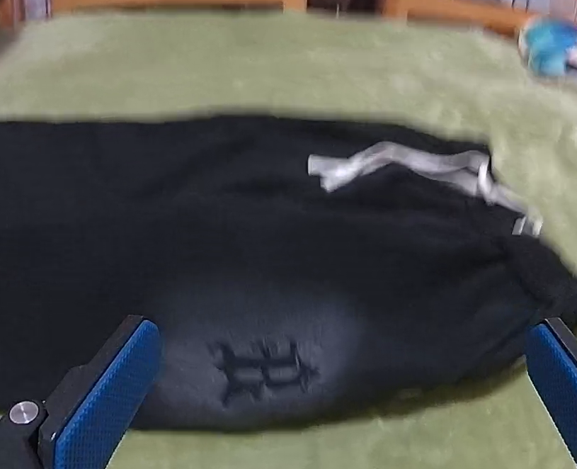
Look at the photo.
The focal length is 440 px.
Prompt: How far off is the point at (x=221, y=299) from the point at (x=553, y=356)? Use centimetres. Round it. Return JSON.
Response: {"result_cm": 25}

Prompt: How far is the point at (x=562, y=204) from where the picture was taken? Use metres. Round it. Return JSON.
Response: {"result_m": 0.46}

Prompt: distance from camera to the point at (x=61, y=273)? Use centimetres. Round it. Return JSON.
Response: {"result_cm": 31}

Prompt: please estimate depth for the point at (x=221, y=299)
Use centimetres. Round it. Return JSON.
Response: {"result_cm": 32}

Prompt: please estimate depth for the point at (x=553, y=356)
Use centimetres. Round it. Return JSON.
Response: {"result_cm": 9}

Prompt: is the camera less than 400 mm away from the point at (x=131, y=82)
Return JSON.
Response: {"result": false}

